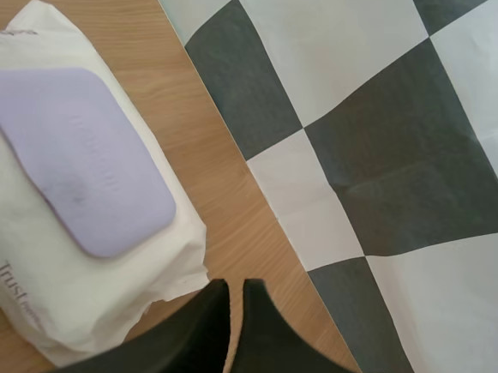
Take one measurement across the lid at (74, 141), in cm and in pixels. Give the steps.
Physical size ≈ 11.3 cm
Edge pixels: (27, 69), (140, 242)
Size in the image = √((140 - 27)² + (242 - 69)²) = 207 px
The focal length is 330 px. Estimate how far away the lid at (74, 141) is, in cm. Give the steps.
Distance from the camera = focal length · physical size / size in the image = 330 · 11.3 / 207 = 18.0 cm
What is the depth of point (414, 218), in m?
0.30
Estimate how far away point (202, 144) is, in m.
0.36
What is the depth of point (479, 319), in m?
0.30
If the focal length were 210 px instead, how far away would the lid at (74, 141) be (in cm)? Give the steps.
Distance from the camera = focal length · physical size / size in the image = 210 · 11.3 / 207 = 11.5 cm
